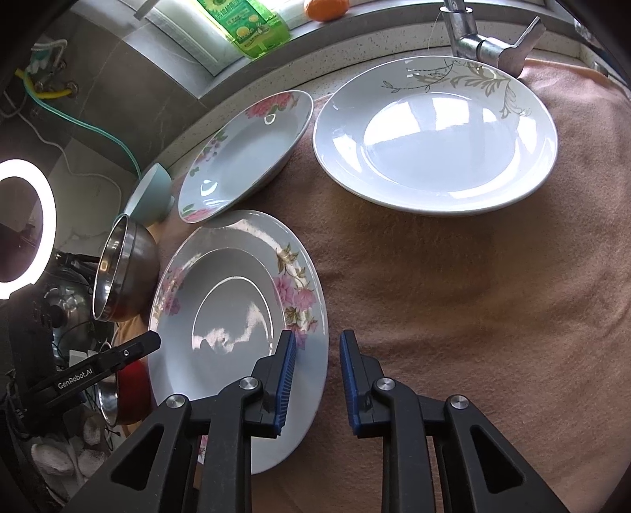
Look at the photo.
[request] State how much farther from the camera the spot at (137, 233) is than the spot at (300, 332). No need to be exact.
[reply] Approximately 101 millimetres.
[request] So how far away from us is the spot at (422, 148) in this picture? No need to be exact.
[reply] Approximately 146 millimetres.
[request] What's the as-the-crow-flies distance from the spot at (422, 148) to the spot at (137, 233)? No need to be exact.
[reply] Approximately 301 millimetres.
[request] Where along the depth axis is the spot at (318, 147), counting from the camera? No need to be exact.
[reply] Approximately 153 millimetres.
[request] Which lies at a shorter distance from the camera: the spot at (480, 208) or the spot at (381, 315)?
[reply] The spot at (480, 208).
